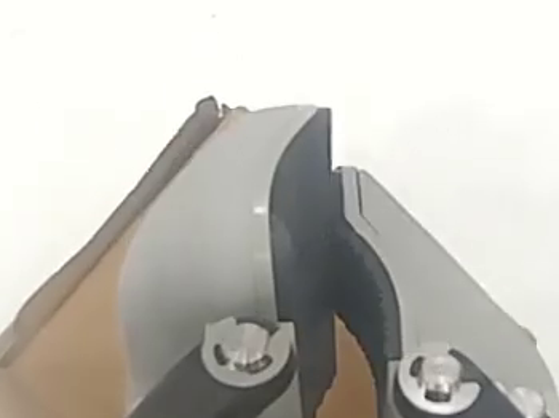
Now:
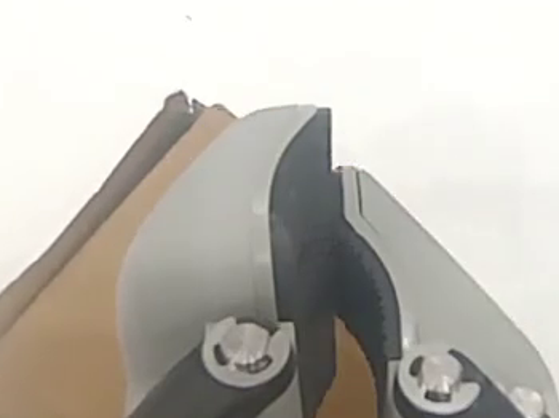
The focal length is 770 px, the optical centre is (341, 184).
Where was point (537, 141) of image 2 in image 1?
[545, 126]
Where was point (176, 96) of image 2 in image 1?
[206, 101]
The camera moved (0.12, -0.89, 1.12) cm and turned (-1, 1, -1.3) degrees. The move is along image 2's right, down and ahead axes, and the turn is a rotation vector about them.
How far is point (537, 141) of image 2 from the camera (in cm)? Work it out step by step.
Match in image 1: (545, 126)
Lens distortion: small
With the camera's turn undone = (545, 126) rotated by (1, -1, 1.3) degrees = (532, 117)
Parallax in y = 117 - 141 = -24 px
Pixels from centre = 117 - 184 = -67 px
Depth = (focal length * move down - pixels from centre * move ahead) / parallax = (770 * (-0.89) - (-67) * 1.12) / (-24) = (-685.3 - (-75.04)) / (-24) = -610.26 / (-24) = 25.4 cm
